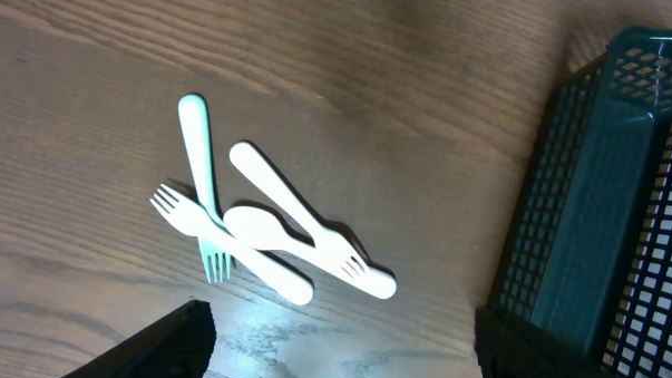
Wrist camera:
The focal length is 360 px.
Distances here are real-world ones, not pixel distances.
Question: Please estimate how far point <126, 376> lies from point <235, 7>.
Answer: 0.324 m.

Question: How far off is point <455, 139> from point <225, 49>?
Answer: 0.218 m.

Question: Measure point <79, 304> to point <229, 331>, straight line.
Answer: 0.132 m.

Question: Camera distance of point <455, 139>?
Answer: 0.324 m.

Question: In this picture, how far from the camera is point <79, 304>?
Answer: 0.315 m.

